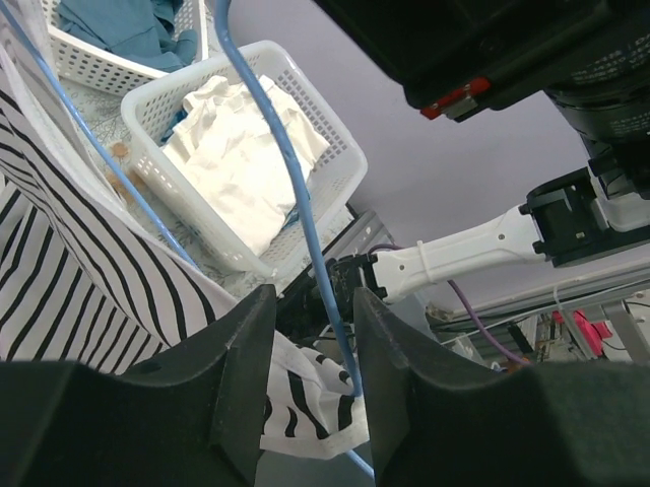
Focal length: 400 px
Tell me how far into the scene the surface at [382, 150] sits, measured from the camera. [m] I'd estimate 0.753 m.
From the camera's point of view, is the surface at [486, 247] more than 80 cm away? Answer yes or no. no
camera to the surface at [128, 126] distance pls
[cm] It's about 40.3 cm away.
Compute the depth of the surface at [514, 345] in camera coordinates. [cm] 105.9 cm from the camera.
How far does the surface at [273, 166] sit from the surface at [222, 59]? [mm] 164 mm or so.
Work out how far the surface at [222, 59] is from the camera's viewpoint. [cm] 53.2 cm, roughly.
